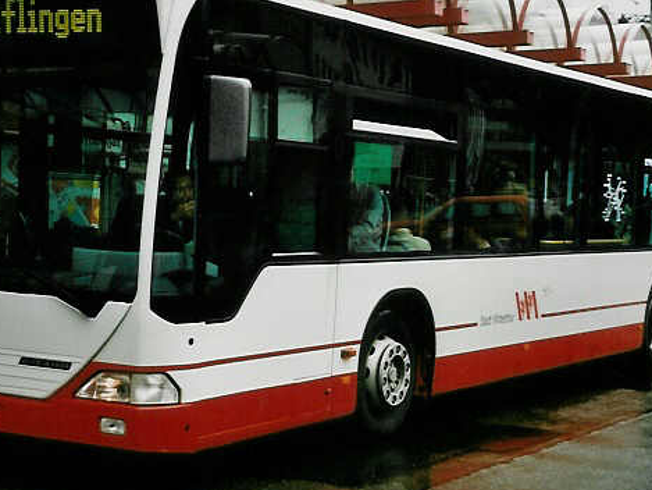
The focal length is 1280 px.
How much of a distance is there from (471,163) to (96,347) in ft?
13.5

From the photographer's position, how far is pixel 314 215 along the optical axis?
8.03 metres

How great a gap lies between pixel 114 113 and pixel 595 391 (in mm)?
6901

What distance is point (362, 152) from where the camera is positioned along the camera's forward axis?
28.0 feet

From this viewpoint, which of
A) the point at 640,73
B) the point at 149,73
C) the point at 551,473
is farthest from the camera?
the point at 640,73

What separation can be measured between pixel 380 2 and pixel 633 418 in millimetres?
6009

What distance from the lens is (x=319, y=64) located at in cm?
808

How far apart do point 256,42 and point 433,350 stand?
297 centimetres

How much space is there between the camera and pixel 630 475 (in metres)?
8.18

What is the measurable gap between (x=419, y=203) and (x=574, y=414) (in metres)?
2.80

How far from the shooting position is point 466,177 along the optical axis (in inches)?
388

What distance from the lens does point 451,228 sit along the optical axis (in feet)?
31.5

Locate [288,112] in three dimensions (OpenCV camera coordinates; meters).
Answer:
(-0.23, -0.81, 7.81)

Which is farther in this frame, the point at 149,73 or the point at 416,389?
the point at 416,389

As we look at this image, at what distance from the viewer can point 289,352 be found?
7705 mm

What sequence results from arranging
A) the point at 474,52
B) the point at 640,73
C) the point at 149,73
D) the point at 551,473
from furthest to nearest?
the point at 640,73 > the point at 474,52 > the point at 551,473 > the point at 149,73

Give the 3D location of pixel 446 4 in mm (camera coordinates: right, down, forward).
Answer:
(1410, -2796, 14873)

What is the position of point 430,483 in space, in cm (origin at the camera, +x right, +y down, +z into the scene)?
(64, 145, 783)

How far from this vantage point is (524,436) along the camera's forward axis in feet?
31.7

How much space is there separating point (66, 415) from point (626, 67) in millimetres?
13326

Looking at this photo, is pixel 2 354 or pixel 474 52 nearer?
pixel 2 354

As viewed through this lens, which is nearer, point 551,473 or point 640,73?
point 551,473

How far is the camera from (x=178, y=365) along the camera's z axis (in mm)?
6781
